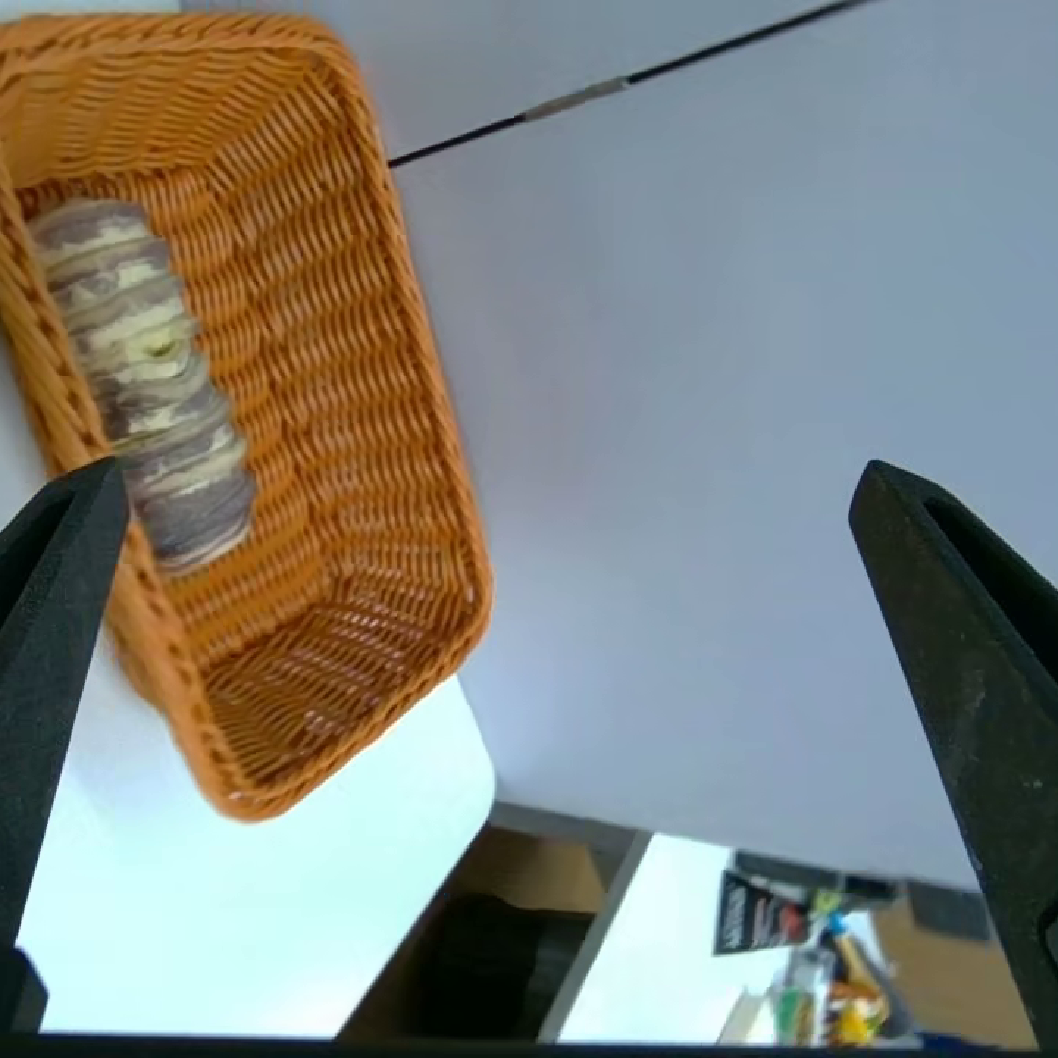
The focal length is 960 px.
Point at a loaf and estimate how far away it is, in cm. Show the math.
Location: (146, 382)
Endpoints: (80, 199), (220, 557)
Apparent size = √((220 − 80)² + (557 − 199)²) = 384 px
True size ≈ 15.0 cm
Depth = focal length × true size ÷ apparent size = 960 × 15.0 ÷ 384 = 37.5 cm
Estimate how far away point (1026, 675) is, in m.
0.082
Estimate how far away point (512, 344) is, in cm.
44.3
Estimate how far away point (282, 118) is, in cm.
42.1
